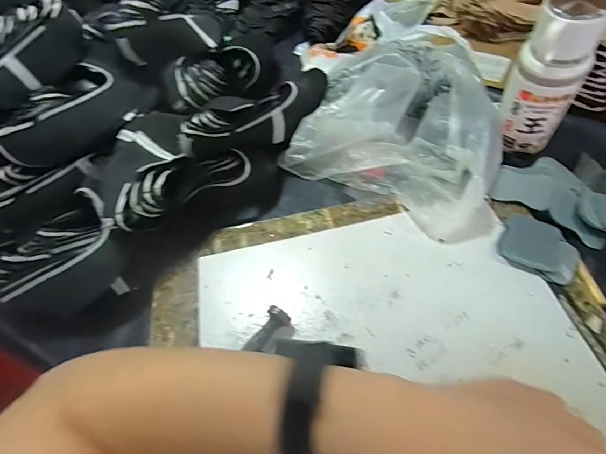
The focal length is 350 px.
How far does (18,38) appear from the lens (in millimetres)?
484

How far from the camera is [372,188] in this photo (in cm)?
51.2

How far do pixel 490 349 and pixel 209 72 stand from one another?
1.786 feet

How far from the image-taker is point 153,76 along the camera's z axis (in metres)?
0.58

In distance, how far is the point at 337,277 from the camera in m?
0.43

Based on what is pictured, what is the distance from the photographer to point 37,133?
1.502 feet

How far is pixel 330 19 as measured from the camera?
2.404ft

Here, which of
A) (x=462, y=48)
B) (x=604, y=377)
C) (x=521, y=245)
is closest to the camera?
(x=604, y=377)

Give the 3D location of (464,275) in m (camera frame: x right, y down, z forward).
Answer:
(0.191, 0.057, 0.415)

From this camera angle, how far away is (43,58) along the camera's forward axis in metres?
0.50

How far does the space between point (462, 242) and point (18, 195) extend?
564 millimetres

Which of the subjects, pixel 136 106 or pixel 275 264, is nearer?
pixel 275 264

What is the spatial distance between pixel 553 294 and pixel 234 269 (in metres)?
0.37

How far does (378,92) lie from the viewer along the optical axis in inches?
19.88

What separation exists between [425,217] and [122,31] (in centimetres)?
50.6

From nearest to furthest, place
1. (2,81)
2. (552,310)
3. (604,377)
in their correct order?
1. (604,377)
2. (552,310)
3. (2,81)

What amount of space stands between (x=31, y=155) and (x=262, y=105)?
0.31 m

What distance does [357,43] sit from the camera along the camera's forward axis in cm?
70.6

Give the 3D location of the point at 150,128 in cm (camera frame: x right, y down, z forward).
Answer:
(-21.3, -13.9, 49.8)

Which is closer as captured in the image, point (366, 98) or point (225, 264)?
point (225, 264)

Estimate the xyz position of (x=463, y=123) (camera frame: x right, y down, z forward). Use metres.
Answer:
(0.224, -0.145, 0.482)

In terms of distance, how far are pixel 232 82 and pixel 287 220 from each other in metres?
0.28

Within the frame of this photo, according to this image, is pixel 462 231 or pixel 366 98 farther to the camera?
pixel 366 98
